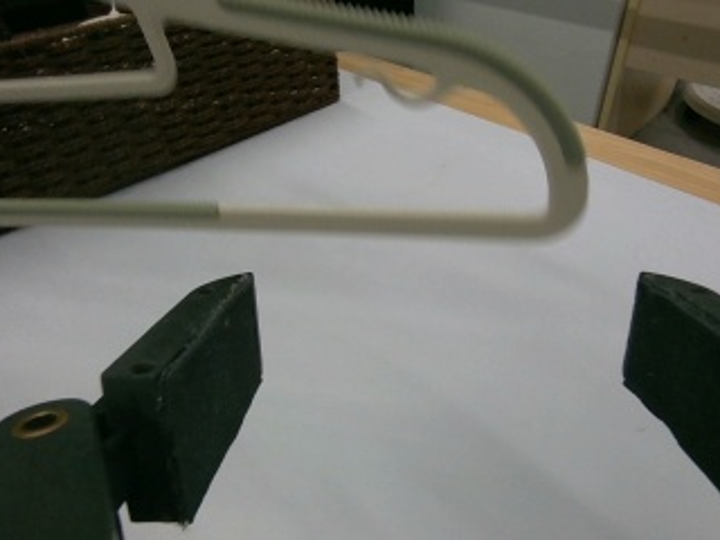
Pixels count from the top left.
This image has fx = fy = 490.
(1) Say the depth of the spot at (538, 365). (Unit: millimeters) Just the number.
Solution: 260
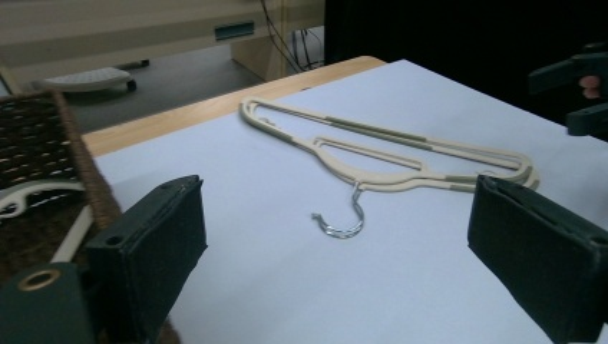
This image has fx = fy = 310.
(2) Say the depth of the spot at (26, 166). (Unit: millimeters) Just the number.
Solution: 286
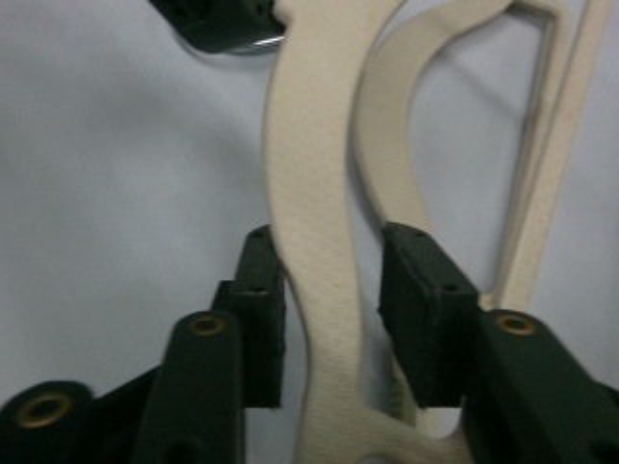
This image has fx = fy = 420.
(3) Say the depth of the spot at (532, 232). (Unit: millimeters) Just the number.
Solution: 143
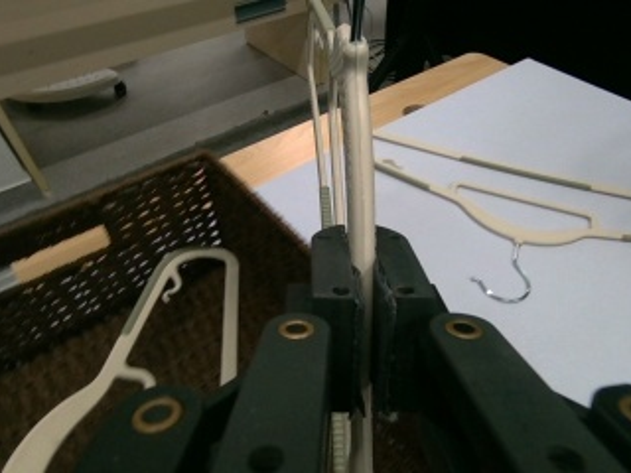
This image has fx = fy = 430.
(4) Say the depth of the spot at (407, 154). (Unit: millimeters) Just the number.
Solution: 530
